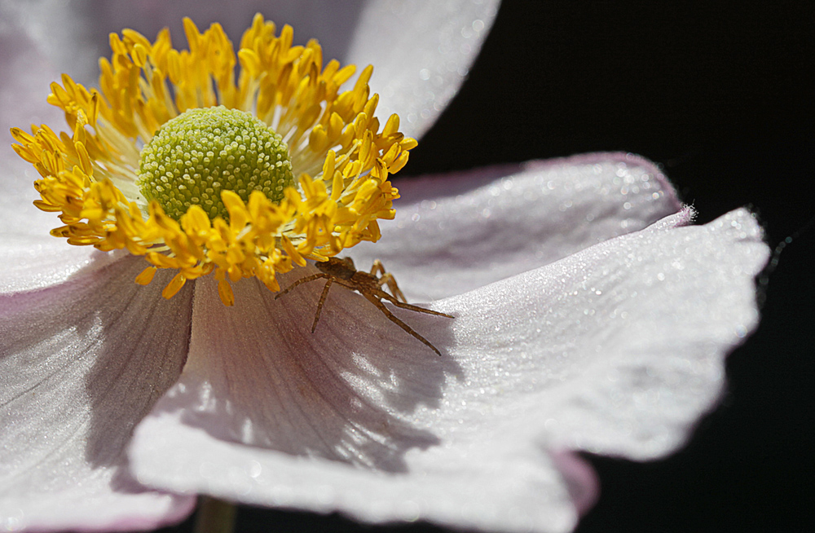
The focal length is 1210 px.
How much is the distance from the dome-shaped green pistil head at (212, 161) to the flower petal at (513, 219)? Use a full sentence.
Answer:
In the real scene, the dome-shaped green pistil head at (212, 161) and the flower petal at (513, 219) are separated by 2 centimetres, point to point.
